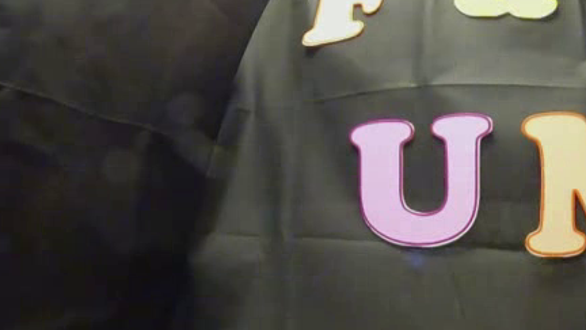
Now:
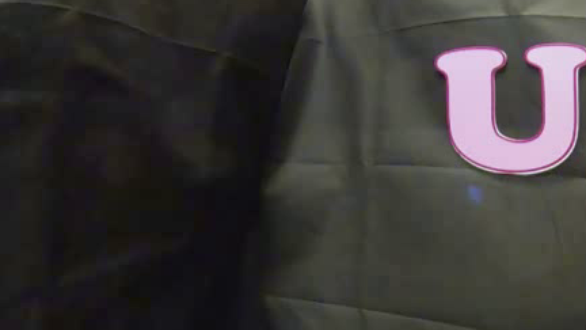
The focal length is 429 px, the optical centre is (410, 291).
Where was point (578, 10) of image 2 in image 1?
[485, 76]
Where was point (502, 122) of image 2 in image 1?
[409, 195]
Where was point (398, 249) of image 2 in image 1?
[312, 317]
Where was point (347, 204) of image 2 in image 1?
[267, 273]
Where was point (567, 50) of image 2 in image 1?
[471, 120]
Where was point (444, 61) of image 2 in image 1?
[357, 135]
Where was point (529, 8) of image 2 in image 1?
[438, 77]
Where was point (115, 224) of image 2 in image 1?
[49, 292]
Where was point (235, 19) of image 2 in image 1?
[164, 94]
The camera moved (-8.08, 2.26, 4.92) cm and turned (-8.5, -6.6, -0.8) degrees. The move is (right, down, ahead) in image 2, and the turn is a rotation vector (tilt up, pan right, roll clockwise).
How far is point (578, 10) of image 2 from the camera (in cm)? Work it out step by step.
Same point in image 1: (485, 76)
Lens distortion: too large to triangulate
Estimated depth ≈ 60.6 cm
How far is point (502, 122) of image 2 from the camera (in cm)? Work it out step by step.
Same point in image 1: (409, 195)
Lens distortion: too large to triangulate
Estimated depth ≈ 75.2 cm
